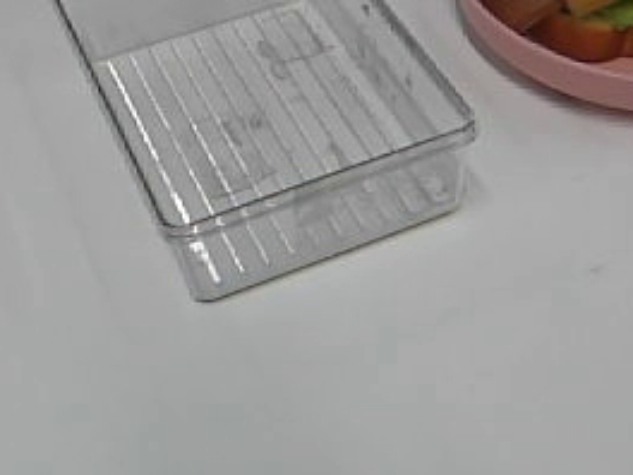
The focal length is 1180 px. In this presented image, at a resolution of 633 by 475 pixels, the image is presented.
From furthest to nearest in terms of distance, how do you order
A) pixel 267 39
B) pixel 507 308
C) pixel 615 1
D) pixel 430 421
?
pixel 267 39 > pixel 615 1 > pixel 507 308 > pixel 430 421

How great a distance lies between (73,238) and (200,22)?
0.493 feet

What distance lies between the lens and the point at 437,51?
1.905 feet

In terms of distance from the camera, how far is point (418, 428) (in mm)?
431

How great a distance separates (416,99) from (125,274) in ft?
0.475

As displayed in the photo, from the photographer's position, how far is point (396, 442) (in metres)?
0.427

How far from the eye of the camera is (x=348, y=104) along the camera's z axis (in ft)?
1.827

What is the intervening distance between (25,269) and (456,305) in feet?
0.594

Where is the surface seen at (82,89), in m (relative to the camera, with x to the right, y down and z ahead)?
(-0.112, -0.071, 0.582)

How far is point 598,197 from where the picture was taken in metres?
0.502

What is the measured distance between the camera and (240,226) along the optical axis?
1.511 feet

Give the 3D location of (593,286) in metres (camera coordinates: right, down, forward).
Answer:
(0.111, 0.020, 0.469)

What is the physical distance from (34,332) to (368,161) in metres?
0.149

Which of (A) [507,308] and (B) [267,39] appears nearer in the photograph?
(A) [507,308]

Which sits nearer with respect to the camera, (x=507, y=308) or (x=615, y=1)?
(x=507, y=308)

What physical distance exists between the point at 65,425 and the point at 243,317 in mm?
79

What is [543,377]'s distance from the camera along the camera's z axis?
1.447ft

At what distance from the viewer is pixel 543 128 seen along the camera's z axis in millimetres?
536

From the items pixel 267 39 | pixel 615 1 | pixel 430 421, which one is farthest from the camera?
pixel 267 39

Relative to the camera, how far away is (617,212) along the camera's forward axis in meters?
0.496

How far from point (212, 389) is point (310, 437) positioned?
45 mm

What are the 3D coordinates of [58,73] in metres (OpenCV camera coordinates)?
(-0.126, -0.080, 0.592)
